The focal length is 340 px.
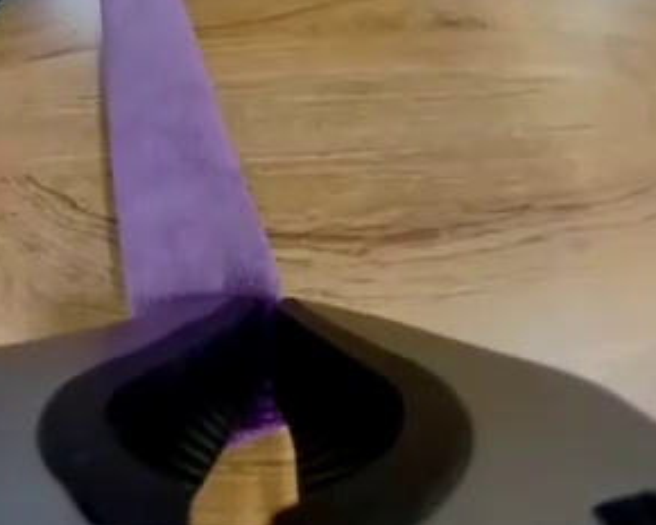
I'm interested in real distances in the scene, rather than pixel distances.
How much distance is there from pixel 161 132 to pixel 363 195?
9.3cm

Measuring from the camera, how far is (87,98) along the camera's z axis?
142 millimetres

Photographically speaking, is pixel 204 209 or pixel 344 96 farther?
pixel 344 96

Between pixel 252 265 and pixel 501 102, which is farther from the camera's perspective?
pixel 501 102

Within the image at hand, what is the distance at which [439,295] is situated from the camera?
13.7cm

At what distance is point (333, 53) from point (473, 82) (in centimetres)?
8.1

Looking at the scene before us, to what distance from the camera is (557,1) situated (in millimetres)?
199

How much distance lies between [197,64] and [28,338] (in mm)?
152

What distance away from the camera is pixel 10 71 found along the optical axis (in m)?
0.14

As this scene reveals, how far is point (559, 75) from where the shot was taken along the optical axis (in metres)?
0.17

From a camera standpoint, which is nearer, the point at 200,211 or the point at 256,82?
the point at 200,211

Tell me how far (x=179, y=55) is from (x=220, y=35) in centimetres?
3.3

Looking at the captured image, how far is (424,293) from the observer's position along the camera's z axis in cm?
13.7

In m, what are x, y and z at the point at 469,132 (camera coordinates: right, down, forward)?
(0.072, -0.059, 0.157)

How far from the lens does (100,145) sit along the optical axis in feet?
0.45

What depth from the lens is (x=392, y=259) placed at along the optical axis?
13.9cm

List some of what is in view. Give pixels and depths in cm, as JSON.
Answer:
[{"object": "towel", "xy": [168, 152], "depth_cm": 13.1}]

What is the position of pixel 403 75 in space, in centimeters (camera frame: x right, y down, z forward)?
(4.4, -9.6, 16.3)
